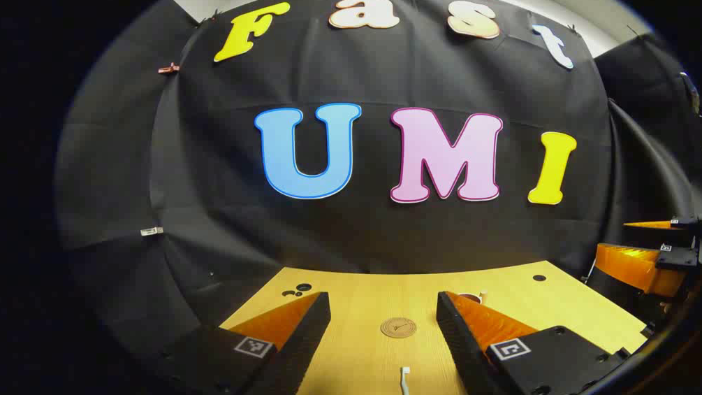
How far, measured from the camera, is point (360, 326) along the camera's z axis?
1.593ft

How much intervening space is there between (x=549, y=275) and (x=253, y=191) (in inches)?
44.92

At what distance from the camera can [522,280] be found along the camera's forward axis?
56.5 centimetres

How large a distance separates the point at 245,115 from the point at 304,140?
0.814 ft

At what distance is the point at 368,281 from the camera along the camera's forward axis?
2.358ft

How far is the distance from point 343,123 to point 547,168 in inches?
27.97

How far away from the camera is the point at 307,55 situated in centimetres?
58.4

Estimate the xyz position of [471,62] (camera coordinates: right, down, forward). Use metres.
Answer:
(0.375, -0.514, 0.530)

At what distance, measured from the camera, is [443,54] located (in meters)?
0.538

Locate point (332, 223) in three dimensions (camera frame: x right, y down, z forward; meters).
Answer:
(-0.061, 0.095, 0.723)

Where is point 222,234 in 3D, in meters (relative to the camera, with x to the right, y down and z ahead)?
(-0.496, 0.156, 0.743)

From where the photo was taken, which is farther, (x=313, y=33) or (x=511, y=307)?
(x=313, y=33)

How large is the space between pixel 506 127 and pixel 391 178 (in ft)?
1.412

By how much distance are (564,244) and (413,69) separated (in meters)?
0.970

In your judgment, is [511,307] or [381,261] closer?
[511,307]

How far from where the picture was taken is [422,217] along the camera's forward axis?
2.223ft

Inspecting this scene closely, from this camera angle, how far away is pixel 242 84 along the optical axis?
627 mm

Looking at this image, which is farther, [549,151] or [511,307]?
[549,151]

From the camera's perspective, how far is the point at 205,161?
0.699m

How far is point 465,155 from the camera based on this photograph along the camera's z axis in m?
0.601

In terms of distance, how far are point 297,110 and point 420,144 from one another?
391 mm
